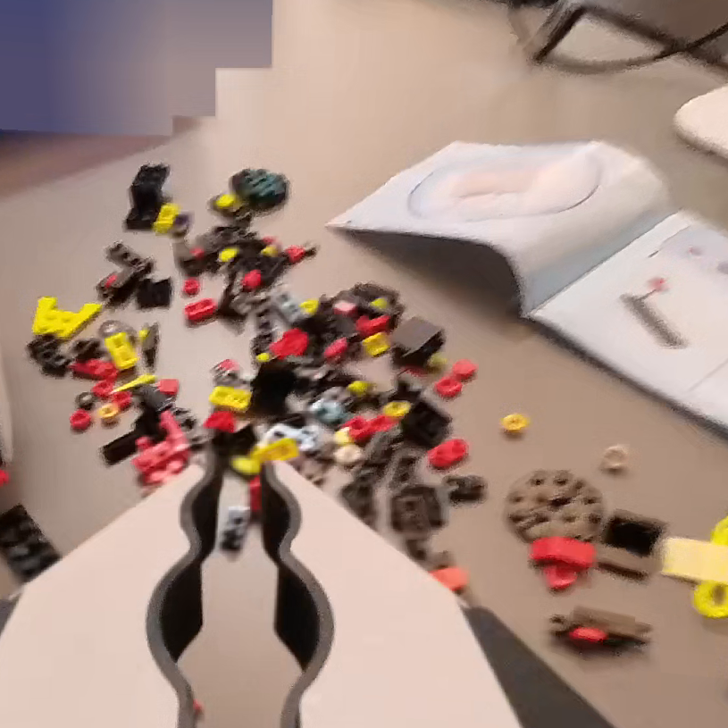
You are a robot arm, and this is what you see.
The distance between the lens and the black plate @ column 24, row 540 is 9.3 inches.
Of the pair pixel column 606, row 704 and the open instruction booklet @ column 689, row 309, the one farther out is the open instruction booklet @ column 689, row 309.
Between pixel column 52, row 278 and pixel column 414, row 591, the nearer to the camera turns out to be pixel column 414, row 591.
